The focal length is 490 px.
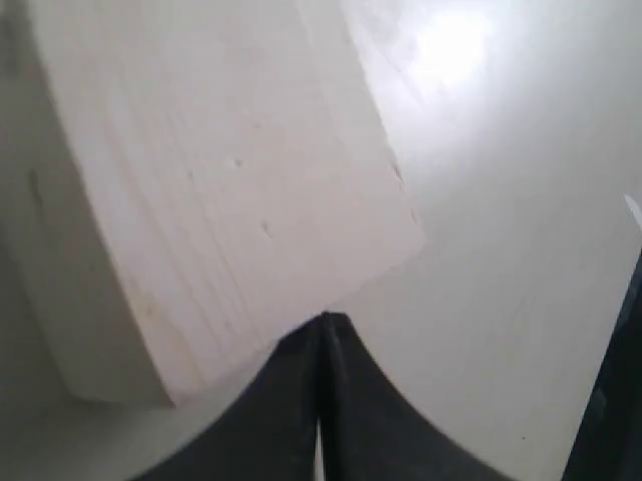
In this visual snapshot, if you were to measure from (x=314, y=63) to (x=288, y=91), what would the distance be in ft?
0.045

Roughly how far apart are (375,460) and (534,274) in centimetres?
28.1

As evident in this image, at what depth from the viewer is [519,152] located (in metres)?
0.340

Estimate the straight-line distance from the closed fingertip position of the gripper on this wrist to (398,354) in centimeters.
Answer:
11.4

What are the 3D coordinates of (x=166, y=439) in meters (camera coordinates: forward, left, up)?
(0.155, 0.048, -0.069)

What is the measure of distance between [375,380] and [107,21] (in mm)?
82

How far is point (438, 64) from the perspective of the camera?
30.6 cm

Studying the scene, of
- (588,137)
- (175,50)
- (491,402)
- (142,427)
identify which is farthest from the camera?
(588,137)

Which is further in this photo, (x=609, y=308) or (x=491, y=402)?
(x=609, y=308)

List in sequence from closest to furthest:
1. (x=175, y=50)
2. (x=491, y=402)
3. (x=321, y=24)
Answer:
(x=175, y=50)
(x=321, y=24)
(x=491, y=402)

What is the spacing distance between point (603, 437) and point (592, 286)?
101 millimetres

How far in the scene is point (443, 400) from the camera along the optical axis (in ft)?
0.768

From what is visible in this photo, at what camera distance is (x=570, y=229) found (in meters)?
0.356

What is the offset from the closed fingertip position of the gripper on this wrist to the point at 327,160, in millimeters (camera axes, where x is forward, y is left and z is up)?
(1, 0, 46)

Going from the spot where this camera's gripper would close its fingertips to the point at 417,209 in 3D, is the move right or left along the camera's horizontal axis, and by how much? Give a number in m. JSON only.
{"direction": "right", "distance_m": 0.050}

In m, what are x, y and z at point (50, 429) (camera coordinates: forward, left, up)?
(0.138, 0.074, -0.058)

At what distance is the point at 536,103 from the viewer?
0.374 m

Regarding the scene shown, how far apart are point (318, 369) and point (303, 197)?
0.124 feet

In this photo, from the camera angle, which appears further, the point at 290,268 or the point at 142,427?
the point at 142,427

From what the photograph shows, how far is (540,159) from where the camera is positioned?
0.356 meters

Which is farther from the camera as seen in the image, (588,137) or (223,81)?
(588,137)

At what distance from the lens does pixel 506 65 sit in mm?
360

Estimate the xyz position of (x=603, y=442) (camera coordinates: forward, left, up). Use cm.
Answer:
(30.7, -17.5, -13.8)

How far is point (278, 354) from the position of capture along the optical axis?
94 mm

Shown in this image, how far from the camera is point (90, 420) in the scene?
0.144 meters

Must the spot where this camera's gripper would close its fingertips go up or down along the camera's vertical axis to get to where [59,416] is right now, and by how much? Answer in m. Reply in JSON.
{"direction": "down", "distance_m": 0.024}

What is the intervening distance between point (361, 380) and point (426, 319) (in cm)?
16.4
